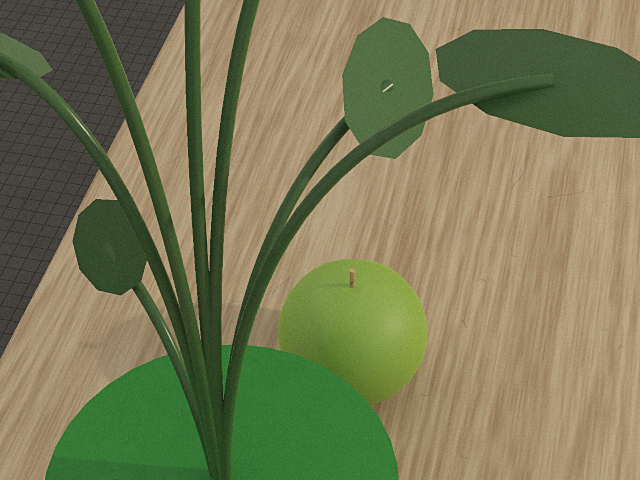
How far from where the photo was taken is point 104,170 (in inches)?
14.33

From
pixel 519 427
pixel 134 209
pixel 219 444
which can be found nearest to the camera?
pixel 134 209

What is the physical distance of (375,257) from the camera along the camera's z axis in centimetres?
68.4

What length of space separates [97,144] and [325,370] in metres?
0.162

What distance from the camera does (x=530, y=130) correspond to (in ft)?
2.463

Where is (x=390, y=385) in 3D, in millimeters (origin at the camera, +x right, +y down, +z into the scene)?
(31, 65, 588)

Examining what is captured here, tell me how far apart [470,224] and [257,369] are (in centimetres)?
23.8

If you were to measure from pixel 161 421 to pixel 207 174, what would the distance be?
274 millimetres

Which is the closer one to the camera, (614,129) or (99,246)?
(614,129)

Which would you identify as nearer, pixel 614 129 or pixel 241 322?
pixel 614 129

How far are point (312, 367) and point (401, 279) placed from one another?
11.9cm

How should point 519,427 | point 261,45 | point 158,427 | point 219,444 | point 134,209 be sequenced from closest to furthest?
1. point 134,209
2. point 219,444
3. point 158,427
4. point 519,427
5. point 261,45

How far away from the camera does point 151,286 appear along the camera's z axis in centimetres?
67.2

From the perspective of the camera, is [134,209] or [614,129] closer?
[614,129]

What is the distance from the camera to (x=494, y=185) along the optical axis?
0.720 m

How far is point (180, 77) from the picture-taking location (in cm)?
79.0

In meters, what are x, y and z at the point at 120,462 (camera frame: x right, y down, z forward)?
(-0.070, 0.078, 0.464)

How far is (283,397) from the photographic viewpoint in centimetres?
48.2

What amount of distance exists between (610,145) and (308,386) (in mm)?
323

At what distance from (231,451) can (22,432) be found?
0.179m

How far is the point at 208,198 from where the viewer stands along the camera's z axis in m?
0.717

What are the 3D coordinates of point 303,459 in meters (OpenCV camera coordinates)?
(-0.006, 0.077, 0.463)

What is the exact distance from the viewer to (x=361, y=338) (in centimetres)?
57.4
